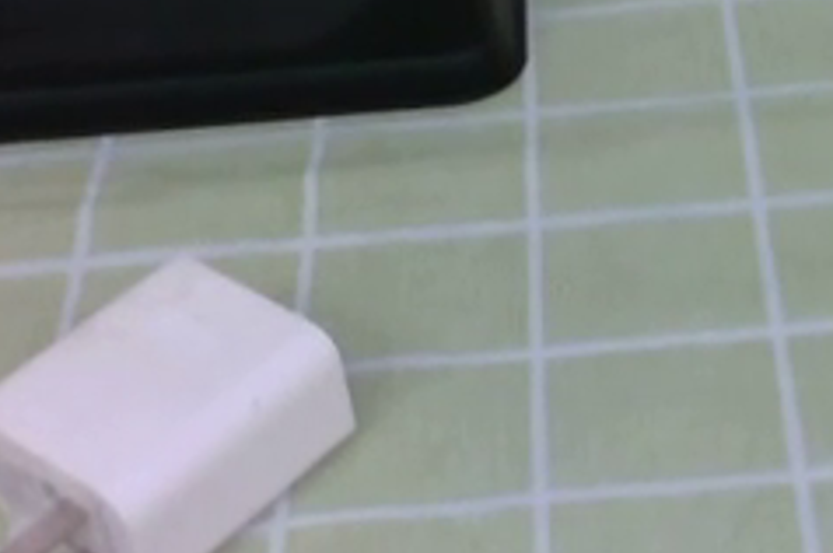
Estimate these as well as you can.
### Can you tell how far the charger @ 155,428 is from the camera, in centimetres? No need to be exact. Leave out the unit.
37

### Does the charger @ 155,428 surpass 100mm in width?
nope

